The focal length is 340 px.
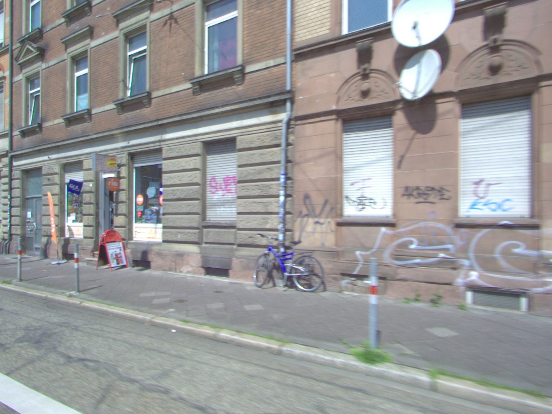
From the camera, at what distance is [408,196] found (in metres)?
6.19

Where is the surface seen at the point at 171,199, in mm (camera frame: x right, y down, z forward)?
(-2841, -195, 9144)

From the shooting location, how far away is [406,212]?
244 inches

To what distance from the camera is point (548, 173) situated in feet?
17.1

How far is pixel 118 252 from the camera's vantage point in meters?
9.73

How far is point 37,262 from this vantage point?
37.0 ft

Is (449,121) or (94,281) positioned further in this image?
(94,281)

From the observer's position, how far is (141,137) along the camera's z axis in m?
9.87

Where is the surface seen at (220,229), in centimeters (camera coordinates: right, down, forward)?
(-137, 54, 837)

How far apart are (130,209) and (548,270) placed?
32.5 ft

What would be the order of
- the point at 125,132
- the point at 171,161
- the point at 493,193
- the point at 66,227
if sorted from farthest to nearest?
the point at 66,227
the point at 125,132
the point at 171,161
the point at 493,193

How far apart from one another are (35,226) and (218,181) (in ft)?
31.1

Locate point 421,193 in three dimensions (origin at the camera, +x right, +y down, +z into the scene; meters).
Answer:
(2.59, -0.24, 6.12)

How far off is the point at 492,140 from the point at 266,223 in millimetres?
4491

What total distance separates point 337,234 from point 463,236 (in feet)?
7.23

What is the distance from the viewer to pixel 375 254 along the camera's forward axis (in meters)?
6.45

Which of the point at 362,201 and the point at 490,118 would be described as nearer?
the point at 490,118

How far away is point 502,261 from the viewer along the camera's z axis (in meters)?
5.48

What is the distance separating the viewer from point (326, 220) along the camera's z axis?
273 inches

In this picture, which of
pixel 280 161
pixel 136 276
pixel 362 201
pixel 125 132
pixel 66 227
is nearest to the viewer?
pixel 362 201

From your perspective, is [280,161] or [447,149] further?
[280,161]

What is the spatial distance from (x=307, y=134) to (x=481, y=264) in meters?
3.93

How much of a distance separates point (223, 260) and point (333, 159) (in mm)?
3469
